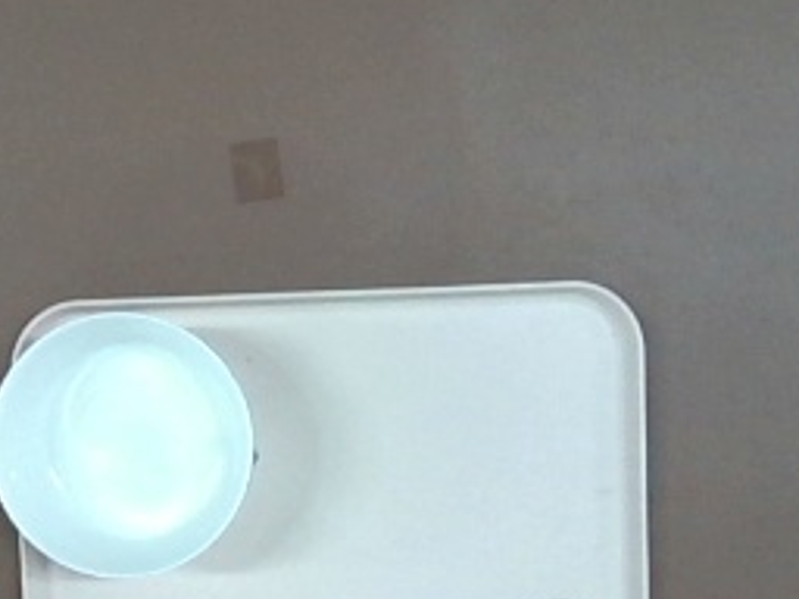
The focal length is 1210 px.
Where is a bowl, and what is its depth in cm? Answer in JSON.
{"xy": [117, 416], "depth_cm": 57.8}
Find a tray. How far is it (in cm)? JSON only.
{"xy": [429, 569], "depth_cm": 59.5}
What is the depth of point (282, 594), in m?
0.598
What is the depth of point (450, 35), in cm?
58.2
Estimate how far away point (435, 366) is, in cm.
59.0
